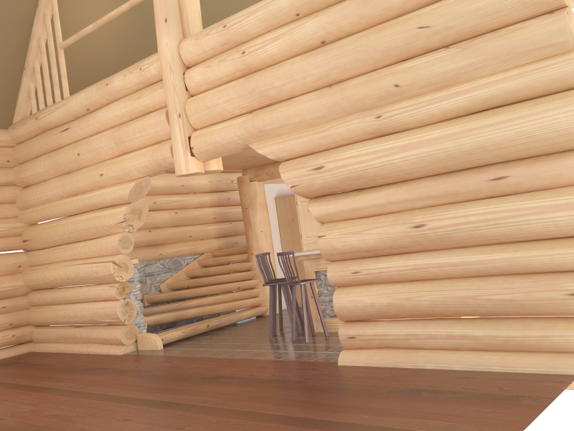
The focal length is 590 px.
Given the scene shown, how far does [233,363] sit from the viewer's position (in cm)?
773

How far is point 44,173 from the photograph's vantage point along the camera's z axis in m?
11.1

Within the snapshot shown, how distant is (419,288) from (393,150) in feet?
4.78

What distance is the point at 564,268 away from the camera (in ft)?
17.0

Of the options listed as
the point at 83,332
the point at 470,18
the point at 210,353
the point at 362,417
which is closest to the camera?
the point at 362,417

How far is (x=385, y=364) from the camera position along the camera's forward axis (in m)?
6.32

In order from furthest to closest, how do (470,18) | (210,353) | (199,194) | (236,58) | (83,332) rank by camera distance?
(199,194) > (83,332) > (210,353) > (236,58) > (470,18)

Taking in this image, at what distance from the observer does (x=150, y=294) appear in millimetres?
11722

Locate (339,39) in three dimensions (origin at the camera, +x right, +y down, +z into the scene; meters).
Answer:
(0.61, -2.02, 6.80)

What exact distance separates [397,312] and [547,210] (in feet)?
6.28

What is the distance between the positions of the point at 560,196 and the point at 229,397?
146 inches

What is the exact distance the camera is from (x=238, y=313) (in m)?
11.4

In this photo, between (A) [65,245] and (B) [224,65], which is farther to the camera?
(A) [65,245]

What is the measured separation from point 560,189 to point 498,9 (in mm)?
1749

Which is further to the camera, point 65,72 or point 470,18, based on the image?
point 65,72

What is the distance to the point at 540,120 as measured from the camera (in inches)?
203

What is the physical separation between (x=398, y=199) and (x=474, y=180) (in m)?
0.87

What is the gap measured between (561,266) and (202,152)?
490 cm

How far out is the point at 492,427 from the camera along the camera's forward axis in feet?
13.5

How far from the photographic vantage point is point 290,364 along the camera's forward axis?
23.4 feet

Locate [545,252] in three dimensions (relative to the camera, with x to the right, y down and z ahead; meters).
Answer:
(2.32, 0.33, 5.24)

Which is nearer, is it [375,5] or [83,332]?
[375,5]

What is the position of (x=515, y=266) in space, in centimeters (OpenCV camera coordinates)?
(212, 47, 543)
